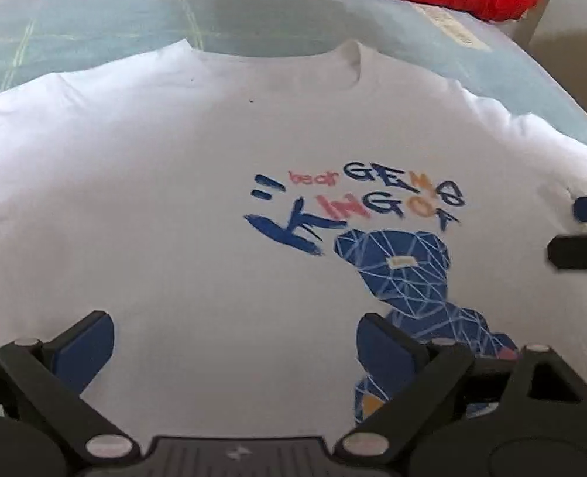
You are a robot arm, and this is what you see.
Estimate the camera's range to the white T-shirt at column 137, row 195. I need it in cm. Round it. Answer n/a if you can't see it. 22
